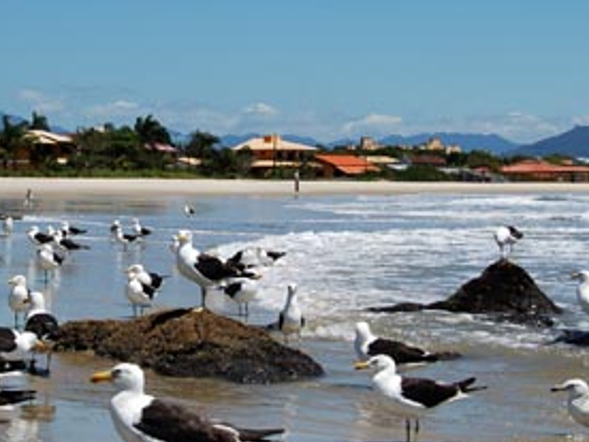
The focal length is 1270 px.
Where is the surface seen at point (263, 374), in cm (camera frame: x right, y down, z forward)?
(-32, 154, 1297)

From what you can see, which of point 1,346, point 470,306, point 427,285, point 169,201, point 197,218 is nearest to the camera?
point 1,346

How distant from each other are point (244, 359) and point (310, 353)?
2.25 metres

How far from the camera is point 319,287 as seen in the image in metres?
22.5

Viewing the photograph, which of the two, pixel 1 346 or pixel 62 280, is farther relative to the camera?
pixel 62 280

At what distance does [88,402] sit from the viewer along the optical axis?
11.3 m

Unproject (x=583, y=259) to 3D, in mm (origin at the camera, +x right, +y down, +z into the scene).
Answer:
(6722, 876, 30835)

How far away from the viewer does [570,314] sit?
763 inches

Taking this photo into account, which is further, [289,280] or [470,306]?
[289,280]

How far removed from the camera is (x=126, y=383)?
27.0 ft

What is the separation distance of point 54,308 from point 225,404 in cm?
830

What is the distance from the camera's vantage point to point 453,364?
14712mm

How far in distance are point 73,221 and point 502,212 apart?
22.9m

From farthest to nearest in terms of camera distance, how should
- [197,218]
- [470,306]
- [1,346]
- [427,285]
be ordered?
[197,218] → [427,285] → [470,306] → [1,346]

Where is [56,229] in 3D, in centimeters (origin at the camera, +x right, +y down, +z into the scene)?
(-719, 28, 3812)

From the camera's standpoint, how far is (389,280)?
24.0m

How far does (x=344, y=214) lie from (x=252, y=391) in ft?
142

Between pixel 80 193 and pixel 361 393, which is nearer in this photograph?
pixel 361 393

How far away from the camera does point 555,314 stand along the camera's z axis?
18938mm

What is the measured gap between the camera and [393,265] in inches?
1074

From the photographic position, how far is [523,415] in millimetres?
11990

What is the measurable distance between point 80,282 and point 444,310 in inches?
308

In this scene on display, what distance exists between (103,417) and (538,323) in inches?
354
